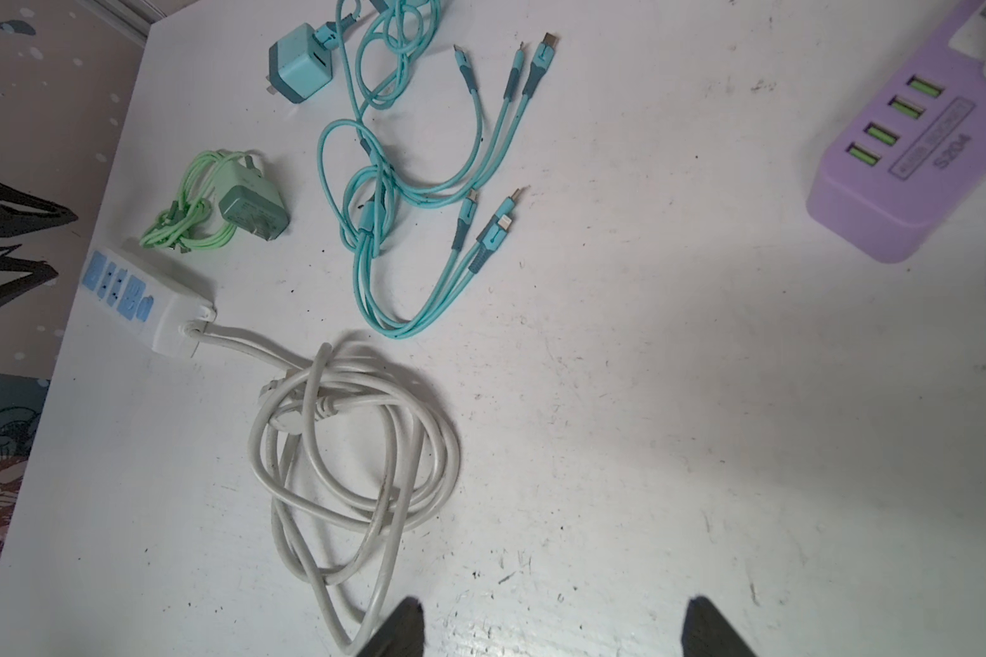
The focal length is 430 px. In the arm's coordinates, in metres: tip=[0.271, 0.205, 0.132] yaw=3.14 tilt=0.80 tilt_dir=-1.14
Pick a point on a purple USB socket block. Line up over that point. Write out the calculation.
Purple USB socket block: at (881, 204)
Going straight down, the gripper lands at: (652, 546)
Error right in the picture ~ 0.102 m
Error up in the picture ~ 0.124 m
Picture right, in the arm's axes = (cos(yaw), sin(yaw)) = (cos(3.14), sin(3.14)) = (-1.000, 0.002)
Picture up, in the arm's axes = (-sin(yaw), cos(yaw)) = (-0.002, -1.000)
Move = error right * picture right + error up * picture up = 0.102 * (-1.000, 0.002) + 0.124 * (-0.002, -1.000) = (-0.102, -0.124) m
New position = tip + move = (0.271, 0.205) + (-0.102, -0.124) = (0.169, 0.081) m
Distance to move = sqrt((-0.102)**2 + (-0.124)**2) = 0.161 m
Lined up before the move (within 0.02 m)? 0.161 >= 0.02, so no
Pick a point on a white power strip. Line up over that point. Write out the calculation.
White power strip: at (153, 305)
Going straight down, the gripper lands at: (652, 546)
Error right in the picture ~ -0.405 m
Error up in the picture ~ 0.169 m
Picture right, in the arm's axes = (cos(yaw), sin(yaw)) = (cos(3.14), sin(3.14)) = (-1.000, 0.002)
Picture up, in the arm's axes = (-sin(yaw), cos(yaw)) = (-0.002, -1.000)
Move = error right * picture right + error up * picture up = -0.405 * (-1.000, 0.002) + 0.169 * (-0.002, -1.000) = (0.405, -0.170) m
New position = tip + move = (0.271, 0.205) + (0.405, -0.170) = (0.676, 0.035) m
Distance to move = sqrt(0.405**2 + (-0.170)**2) = 0.439 m
Lined up before the move (within 0.02 m)? 0.439 >= 0.02, so no
